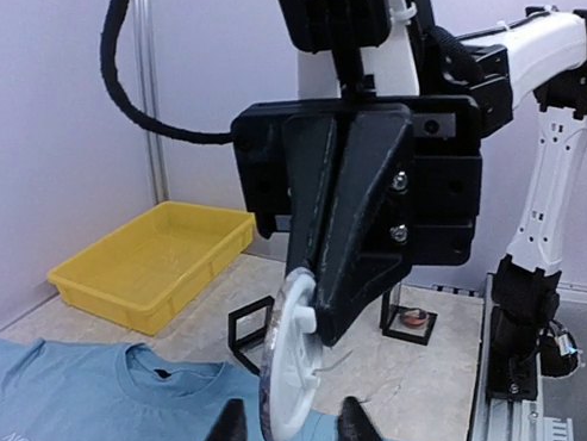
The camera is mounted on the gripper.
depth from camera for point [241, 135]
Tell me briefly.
Measured from the camera, point [241, 135] is 6.4 inches away.
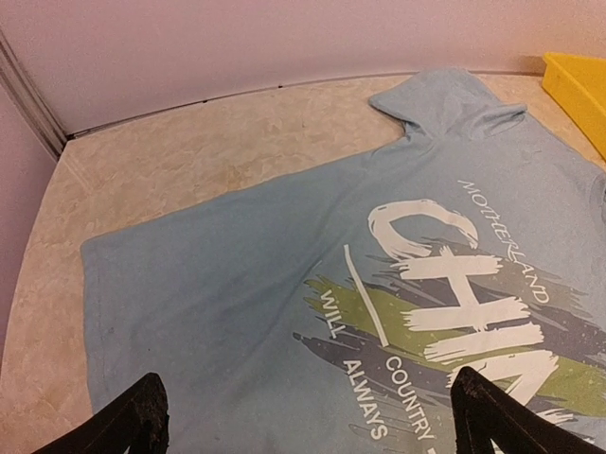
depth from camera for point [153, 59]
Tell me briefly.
Measured from the camera, point [153, 59] is 15.9 inches away.
